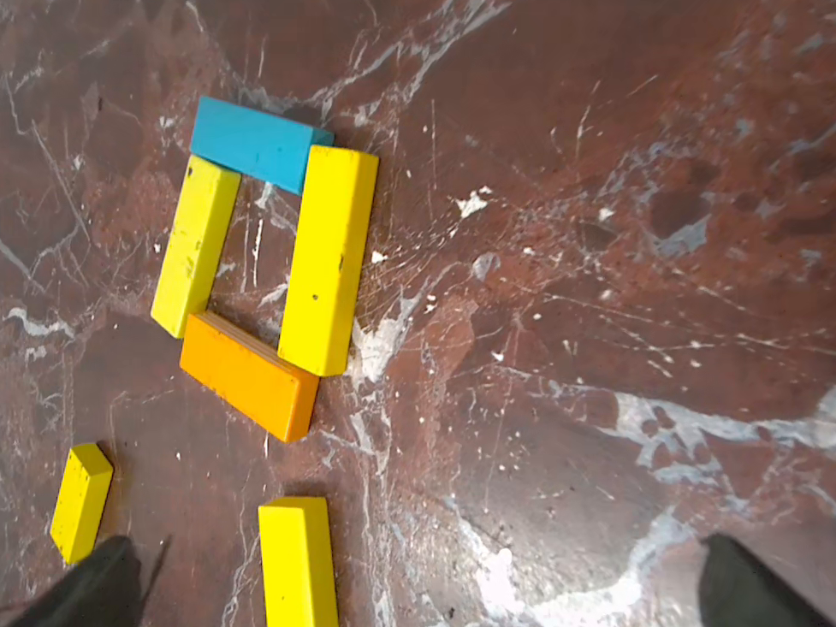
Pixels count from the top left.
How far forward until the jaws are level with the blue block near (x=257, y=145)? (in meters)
0.204
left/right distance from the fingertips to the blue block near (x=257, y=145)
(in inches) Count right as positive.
-3.1
